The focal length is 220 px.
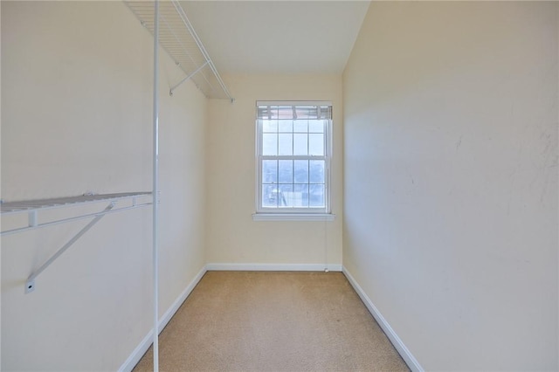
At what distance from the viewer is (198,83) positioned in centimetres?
238

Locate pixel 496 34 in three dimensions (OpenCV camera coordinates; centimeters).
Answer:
(79, -55, 80)

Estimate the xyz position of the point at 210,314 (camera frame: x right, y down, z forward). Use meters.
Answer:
(-0.60, 1.12, 1.91)

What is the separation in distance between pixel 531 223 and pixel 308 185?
2279 mm

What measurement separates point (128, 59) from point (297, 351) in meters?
2.16

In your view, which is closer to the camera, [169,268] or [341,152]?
[169,268]

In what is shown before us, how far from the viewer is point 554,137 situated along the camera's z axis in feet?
2.12

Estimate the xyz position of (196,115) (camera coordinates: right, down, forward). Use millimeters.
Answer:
(-918, -782, 2447)

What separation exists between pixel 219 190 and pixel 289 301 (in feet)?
5.13

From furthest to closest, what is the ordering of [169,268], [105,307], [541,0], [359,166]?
[359,166] > [169,268] > [105,307] > [541,0]

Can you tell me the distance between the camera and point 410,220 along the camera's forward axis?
1354 millimetres

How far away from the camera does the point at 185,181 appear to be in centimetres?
220

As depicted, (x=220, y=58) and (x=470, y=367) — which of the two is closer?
(x=470, y=367)

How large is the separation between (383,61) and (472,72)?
0.92 m

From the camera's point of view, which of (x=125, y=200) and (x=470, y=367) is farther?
(x=125, y=200)

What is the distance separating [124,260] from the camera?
1.29 m

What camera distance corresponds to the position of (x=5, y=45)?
743mm

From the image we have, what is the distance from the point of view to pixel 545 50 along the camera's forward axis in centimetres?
66

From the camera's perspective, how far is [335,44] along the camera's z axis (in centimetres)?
234

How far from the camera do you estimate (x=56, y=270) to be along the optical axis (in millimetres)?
909

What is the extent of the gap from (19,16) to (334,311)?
99.4 inches

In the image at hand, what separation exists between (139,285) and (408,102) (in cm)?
206

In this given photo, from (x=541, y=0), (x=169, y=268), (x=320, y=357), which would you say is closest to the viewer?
(x=541, y=0)
